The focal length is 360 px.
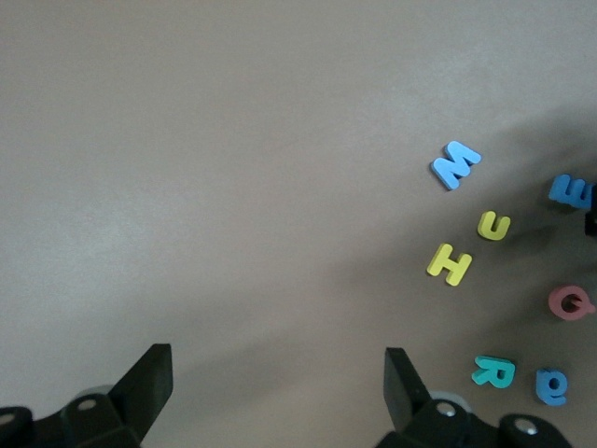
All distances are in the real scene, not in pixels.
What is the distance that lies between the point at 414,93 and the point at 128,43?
0.267 metres

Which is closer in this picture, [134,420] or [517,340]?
[134,420]

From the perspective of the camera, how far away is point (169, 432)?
35.5 cm

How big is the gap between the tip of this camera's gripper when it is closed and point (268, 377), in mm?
203

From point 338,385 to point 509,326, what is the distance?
0.567ft

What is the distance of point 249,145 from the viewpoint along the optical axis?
334mm

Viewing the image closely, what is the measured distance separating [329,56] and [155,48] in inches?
6.33

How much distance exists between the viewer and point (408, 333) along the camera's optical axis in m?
0.343

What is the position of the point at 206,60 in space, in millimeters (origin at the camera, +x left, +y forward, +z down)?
(87, 330, -154)

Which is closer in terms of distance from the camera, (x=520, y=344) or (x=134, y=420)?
(x=134, y=420)

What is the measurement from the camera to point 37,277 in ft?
1.141

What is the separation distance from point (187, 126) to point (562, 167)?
1.143 feet

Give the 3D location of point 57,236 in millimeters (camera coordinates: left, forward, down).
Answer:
(235, 345, 8)

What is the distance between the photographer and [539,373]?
0.338 metres

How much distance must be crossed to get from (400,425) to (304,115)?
271 mm

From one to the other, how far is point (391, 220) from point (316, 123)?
11.3 centimetres

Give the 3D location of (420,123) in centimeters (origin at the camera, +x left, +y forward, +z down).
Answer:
(-10.9, 32.9, -9.5)

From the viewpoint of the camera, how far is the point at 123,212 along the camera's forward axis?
34.1 centimetres

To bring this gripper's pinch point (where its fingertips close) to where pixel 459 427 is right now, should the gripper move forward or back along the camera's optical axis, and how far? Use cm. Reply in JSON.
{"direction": "back", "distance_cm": 6.8}

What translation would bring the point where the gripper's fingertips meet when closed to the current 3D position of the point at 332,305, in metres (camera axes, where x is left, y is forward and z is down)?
(-0.040, 0.178, 0.011)

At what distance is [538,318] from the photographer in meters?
0.339

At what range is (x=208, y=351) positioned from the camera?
0.348 metres

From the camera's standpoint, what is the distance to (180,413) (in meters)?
0.353

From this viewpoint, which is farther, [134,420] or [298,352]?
[298,352]

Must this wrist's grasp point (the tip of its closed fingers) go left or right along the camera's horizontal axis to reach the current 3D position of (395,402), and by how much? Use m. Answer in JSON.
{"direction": "right", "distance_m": 0.045}
